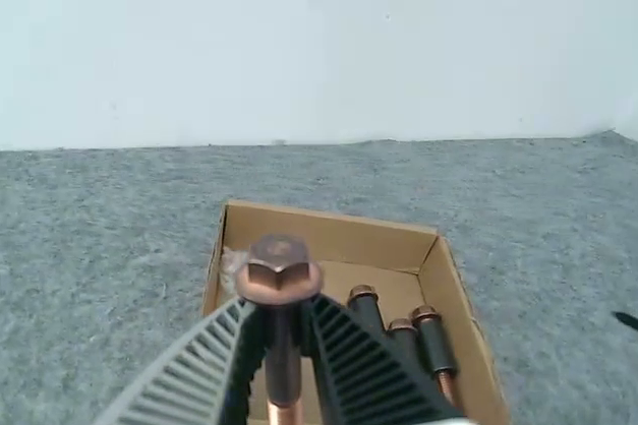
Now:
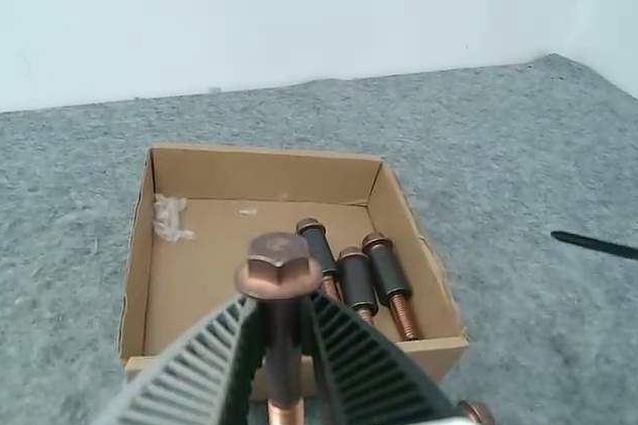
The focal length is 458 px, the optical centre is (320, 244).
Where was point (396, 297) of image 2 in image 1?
[442, 375]
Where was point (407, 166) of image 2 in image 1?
[458, 236]
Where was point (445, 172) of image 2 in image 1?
[495, 245]
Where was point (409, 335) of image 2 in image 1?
hidden
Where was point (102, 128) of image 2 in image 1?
[174, 172]
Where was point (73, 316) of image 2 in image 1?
[139, 359]
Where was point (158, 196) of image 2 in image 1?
[225, 249]
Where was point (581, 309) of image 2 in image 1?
[626, 405]
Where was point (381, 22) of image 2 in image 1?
[442, 92]
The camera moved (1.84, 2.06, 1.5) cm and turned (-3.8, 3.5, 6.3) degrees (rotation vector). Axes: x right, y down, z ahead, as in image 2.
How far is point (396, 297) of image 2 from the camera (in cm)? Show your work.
Same point in image 1: (442, 375)
Lens distortion: small
With the camera's turn undone = (442, 375) rotated by (3.8, -3.5, -6.3) degrees = (422, 329)
Shift in y = 329 - 297 = 32 px
Pixels from centre = 329 - 244 = 85 px
Depth = (focal length * move down - pixels from centre * move ahead) / shift = (458 * 2.06 - 85 * 1.5) / 32 = (943.48 - 127.5) / 32 = 815.98 / 32 = 25.5 cm
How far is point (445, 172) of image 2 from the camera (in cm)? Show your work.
Same point in image 1: (495, 245)
Lens distortion: small
With the camera's turn undone = (495, 245) rotated by (3.8, -3.5, -6.3) degrees = (462, 198)
Shift in y = 198 - 172 = 26 px
Pixels from centre = 198 - 244 = -46 px
Depth = (focal length * move down - pixels from centre * move ahead) / shift = (458 * 2.06 - (-46) * 1.5) / 26 = (943.48 - (-69)) / 26 = 1012.48 / 26 = 38.9 cm
